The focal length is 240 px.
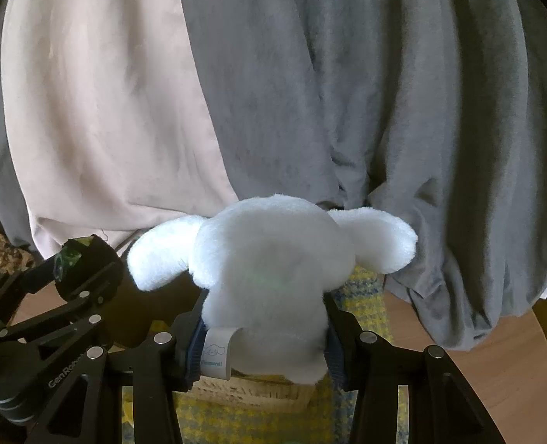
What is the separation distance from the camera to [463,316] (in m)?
0.264

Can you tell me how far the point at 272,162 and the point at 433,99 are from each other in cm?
23.2

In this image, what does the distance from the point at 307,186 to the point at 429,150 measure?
0.175 metres

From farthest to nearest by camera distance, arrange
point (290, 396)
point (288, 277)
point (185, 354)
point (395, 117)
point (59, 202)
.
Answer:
point (59, 202), point (395, 117), point (290, 396), point (288, 277), point (185, 354)

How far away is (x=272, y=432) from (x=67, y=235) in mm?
467

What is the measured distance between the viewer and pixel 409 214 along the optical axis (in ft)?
1.128

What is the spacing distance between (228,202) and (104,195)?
232 millimetres

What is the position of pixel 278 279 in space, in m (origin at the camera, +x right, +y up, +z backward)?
(0.002, -0.021, -0.087)

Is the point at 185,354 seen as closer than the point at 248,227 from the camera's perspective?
Yes

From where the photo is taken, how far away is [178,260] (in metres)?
0.121

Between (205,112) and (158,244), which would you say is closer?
(158,244)

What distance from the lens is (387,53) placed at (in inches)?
10.61

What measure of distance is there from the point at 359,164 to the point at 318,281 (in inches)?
11.21

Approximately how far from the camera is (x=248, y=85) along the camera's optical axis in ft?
0.864

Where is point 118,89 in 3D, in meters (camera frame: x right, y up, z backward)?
(-0.204, 0.181, -0.235)

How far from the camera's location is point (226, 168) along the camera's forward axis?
1.332ft

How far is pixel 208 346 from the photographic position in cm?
7.5

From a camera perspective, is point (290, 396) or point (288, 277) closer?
point (288, 277)

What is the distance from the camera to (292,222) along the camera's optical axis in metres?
0.110

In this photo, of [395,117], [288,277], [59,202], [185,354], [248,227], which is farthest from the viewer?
[59,202]

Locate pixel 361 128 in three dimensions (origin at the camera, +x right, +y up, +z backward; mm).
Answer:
(129, 138, -317)

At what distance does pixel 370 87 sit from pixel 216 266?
1.170ft

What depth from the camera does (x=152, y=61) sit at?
26.6 centimetres
